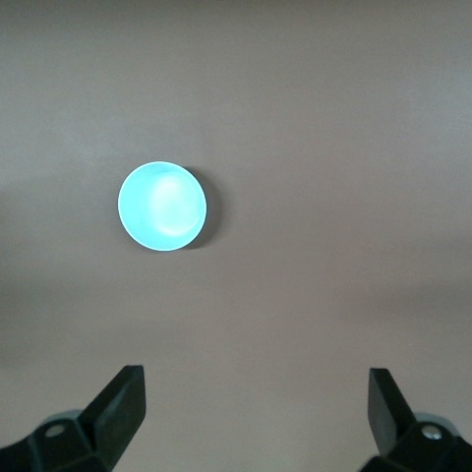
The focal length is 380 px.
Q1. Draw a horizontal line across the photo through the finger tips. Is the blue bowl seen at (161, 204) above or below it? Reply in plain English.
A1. The blue bowl seen at (161, 204) appears above the finger tips in the photo.

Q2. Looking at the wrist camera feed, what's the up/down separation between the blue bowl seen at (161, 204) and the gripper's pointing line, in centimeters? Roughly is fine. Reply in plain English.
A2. Target offset 6 cm up.

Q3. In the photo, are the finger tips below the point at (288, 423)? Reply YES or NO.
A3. NO.

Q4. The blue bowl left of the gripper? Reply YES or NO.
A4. YES

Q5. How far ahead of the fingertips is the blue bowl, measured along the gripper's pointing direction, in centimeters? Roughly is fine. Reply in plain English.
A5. Something like 39 cm.

